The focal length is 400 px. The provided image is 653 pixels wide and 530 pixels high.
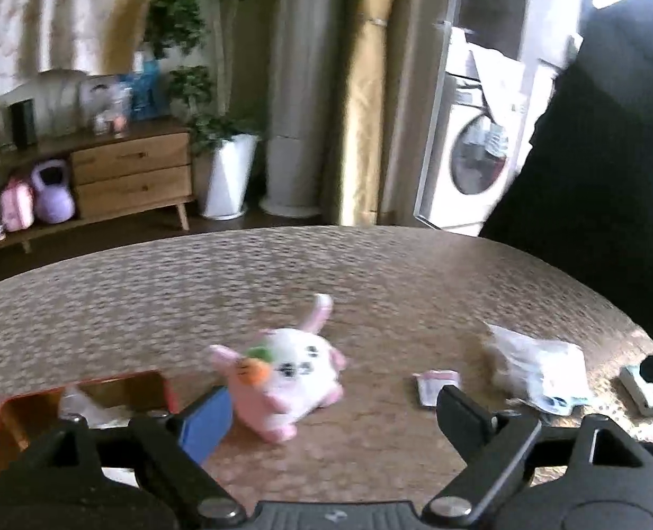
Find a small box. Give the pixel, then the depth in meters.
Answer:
(652, 394), 0.381 meters

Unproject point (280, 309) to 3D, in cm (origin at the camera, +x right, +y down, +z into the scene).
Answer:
(-6.0, 5.9, 52.0)

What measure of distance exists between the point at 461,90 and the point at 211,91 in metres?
1.132

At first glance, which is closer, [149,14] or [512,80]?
[149,14]

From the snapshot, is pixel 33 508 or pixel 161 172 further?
pixel 161 172

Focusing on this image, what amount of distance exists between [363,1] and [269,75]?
1.827 feet

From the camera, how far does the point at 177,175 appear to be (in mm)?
1572

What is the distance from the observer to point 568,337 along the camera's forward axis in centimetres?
51.9

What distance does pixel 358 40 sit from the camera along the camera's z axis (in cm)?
142.9

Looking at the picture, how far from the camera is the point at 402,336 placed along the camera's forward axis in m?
0.494

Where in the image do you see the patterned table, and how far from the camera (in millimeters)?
[392, 273], 627 millimeters

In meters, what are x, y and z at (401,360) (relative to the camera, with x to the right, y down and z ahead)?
(0.089, 0.113, 0.456)

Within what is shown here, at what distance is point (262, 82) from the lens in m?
1.709

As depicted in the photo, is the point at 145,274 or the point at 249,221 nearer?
the point at 145,274

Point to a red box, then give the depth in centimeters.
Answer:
(21, 413), 27.4 centimeters

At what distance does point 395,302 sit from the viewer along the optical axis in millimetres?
560

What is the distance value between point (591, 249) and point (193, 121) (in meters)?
1.489

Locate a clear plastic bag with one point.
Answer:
(535, 373)

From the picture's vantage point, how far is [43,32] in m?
1.083

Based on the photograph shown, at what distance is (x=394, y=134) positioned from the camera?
5.449 ft

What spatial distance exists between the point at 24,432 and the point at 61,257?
1418 mm

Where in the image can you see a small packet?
[437,384]
